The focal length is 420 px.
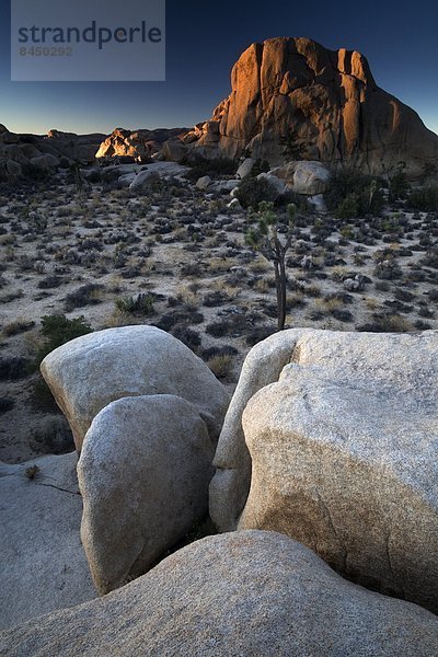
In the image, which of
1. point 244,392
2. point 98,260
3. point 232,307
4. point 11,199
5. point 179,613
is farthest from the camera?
point 11,199

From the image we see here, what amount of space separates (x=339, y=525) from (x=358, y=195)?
106 ft

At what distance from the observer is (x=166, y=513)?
4910mm

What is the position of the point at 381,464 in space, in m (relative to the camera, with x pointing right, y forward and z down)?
(1.18, 3.07, 0.99)

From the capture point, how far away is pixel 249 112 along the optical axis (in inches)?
2254

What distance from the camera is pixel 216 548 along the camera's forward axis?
3059mm

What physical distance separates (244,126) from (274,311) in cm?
5099

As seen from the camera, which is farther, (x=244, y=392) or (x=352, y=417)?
(x=244, y=392)

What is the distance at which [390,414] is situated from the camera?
12.1 feet

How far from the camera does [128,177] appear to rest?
4831 centimetres

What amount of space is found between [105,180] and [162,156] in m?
20.0

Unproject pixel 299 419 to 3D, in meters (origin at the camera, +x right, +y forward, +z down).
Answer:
(0.67, 3.54, 0.77)

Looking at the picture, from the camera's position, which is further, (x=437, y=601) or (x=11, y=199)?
(x=11, y=199)

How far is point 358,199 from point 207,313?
2218 centimetres

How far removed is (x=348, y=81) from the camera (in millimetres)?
53969

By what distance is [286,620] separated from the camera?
7.25 feet

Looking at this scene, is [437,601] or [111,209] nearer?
[437,601]

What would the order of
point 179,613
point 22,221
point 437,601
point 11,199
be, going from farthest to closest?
1. point 11,199
2. point 22,221
3. point 437,601
4. point 179,613

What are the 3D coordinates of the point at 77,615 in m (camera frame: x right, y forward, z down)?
(-0.90, 2.69, 1.82)

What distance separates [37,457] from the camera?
759 centimetres

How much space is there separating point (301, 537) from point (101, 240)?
21.3 m

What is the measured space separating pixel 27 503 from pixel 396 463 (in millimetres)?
5360

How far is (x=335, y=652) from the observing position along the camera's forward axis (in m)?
2.05
